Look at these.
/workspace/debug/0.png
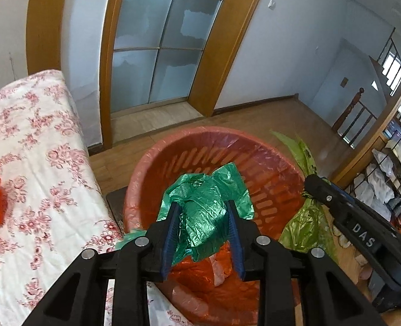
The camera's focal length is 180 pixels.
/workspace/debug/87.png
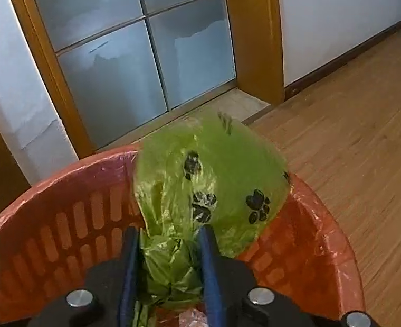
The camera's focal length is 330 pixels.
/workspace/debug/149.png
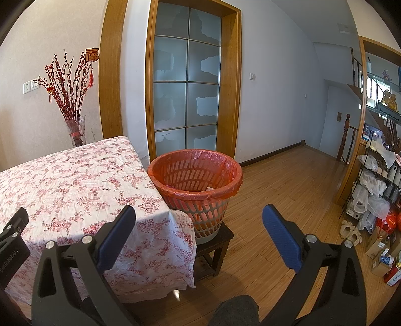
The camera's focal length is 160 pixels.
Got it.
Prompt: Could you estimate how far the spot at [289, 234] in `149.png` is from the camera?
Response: Judging by eye, the spot at [289, 234] in `149.png` is 2.8 inches from the camera.

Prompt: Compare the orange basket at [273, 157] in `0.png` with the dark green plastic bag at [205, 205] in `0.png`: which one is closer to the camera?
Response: The orange basket at [273, 157] in `0.png` and the dark green plastic bag at [205, 205] in `0.png` differ in depth, and the closer of them is the dark green plastic bag.

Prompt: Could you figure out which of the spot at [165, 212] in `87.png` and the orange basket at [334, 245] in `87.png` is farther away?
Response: Of the spot at [165, 212] in `87.png` and the orange basket at [334, 245] in `87.png`, the one with the larger depth is the orange basket at [334, 245] in `87.png`.

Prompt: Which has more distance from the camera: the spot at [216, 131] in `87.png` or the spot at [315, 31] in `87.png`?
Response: In terms of distance to the camera, between the spot at [315, 31] in `87.png` and the spot at [216, 131] in `87.png` the larger belongs to the spot at [315, 31] in `87.png`.

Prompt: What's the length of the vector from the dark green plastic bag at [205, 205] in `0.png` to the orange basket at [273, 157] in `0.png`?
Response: The distance of the dark green plastic bag at [205, 205] in `0.png` from the orange basket at [273, 157] in `0.png` is about 8.9 inches.

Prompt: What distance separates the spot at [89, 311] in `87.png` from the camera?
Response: The z-distance from the camera to the spot at [89, 311] in `87.png` is 2.8 inches.

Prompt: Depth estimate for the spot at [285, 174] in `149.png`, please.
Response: The z-distance from the camera to the spot at [285, 174] in `149.png` is 77.1 inches.

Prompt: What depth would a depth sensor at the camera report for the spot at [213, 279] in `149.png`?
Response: Measured from the camera, the spot at [213, 279] in `149.png` is 29.0 inches away.

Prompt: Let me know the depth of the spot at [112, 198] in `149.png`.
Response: From where the picture was taken, the spot at [112, 198] in `149.png` is about 11.6 inches away.

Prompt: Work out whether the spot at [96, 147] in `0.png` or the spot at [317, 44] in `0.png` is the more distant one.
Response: Between the spot at [96, 147] in `0.png` and the spot at [317, 44] in `0.png`, the object deeper in the scene is the spot at [317, 44] in `0.png`.

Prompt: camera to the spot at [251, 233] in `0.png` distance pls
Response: The camera sees the spot at [251, 233] in `0.png` at a depth of 3.3 inches.

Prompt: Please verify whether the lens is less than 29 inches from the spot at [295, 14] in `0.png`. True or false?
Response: False.

